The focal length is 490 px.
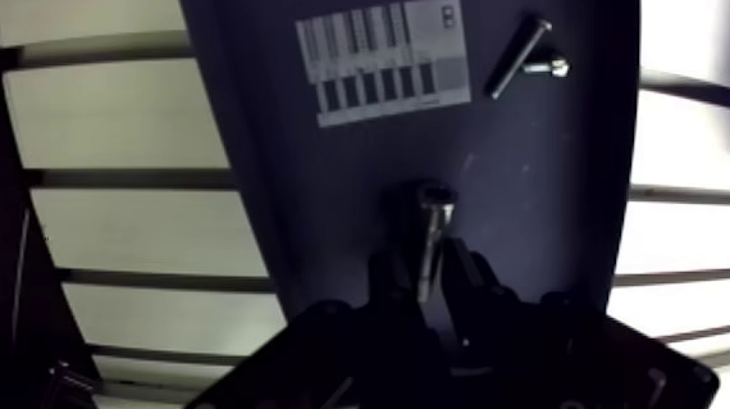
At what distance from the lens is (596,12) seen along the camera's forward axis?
138 mm

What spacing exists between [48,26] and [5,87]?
1.26 inches

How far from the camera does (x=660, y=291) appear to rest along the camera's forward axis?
0.745 ft

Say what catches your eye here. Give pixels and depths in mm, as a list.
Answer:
- slimmer screw (520,54): 145 mm
- printed label (383,60): 147 mm
- short screw (547,66): 146 mm

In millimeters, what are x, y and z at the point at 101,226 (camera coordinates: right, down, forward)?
(-106, 9, 179)

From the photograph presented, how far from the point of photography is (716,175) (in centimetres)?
19.0

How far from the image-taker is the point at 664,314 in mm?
237

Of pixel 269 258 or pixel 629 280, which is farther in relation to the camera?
pixel 629 280

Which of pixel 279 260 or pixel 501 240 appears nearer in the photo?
pixel 279 260

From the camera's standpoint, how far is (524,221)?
18.5cm

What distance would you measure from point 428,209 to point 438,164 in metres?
0.02

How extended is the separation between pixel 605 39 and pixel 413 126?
0.07 metres

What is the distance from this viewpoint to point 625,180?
0.15m

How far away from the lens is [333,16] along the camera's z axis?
13.9cm

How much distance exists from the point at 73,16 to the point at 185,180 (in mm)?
74

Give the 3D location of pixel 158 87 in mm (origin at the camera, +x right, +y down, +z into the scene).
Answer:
(-69, -40, 152)

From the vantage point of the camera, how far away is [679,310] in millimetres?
237

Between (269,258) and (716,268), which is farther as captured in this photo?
(716,268)
